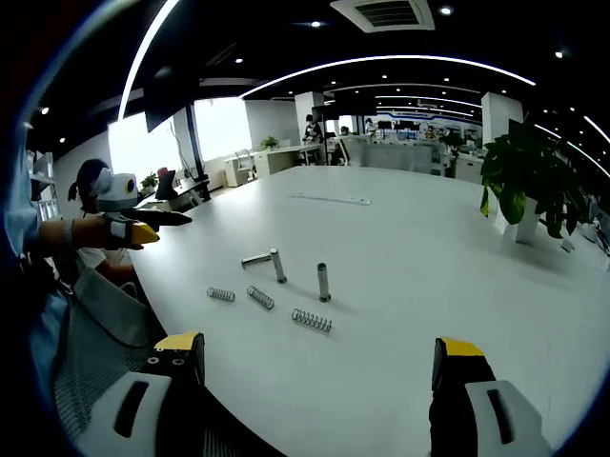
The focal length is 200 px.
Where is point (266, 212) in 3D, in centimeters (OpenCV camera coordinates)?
(-14.9, -9.7, 60.8)

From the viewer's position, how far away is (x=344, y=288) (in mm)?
295

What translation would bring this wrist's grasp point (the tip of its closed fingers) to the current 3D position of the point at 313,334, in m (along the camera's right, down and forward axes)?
(-0.006, 0.049, 0.106)

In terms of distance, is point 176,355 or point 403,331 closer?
point 176,355

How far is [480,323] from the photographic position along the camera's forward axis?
0.626 ft

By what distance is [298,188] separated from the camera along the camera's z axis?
2.672ft

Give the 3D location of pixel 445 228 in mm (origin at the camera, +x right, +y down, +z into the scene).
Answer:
(315, -37, 414)

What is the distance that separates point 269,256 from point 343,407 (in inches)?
11.67

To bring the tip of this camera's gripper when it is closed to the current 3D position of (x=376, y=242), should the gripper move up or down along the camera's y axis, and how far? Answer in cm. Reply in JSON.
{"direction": "up", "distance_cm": 6.6}

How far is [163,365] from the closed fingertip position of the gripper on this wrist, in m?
0.10

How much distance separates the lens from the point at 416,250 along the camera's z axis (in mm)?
356

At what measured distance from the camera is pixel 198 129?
354.1 cm

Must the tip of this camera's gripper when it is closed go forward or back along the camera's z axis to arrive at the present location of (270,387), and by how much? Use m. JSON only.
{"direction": "forward", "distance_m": 0.046}

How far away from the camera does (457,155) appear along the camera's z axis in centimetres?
210.6

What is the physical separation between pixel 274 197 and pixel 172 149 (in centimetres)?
412.5

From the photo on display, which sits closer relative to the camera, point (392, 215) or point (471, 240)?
point (471, 240)

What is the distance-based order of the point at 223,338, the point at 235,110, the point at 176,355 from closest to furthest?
the point at 176,355 → the point at 223,338 → the point at 235,110

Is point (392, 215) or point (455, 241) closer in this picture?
point (455, 241)

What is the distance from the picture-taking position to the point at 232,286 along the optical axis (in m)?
0.32

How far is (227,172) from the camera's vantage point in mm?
4410

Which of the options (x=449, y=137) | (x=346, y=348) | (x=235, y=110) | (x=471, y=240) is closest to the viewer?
(x=346, y=348)

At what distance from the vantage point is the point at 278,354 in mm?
209

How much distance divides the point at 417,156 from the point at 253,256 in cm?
102.9

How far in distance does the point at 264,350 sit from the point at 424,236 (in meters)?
0.38

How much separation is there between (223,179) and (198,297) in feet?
16.26

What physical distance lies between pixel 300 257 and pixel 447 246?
303 mm

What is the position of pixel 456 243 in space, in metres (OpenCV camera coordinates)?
(0.304, -0.002, 0.360)
